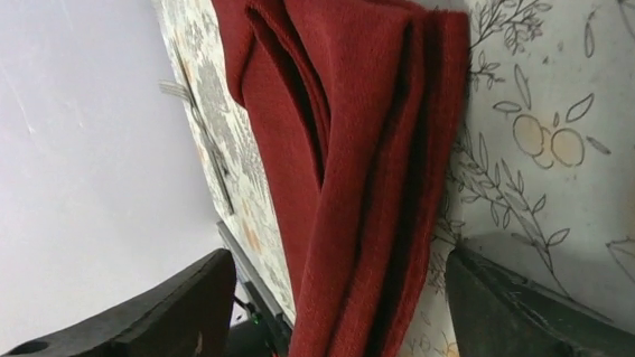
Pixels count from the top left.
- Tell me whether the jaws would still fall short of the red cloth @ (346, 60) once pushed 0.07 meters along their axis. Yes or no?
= No.
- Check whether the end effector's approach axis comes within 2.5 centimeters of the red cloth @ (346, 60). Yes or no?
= No.
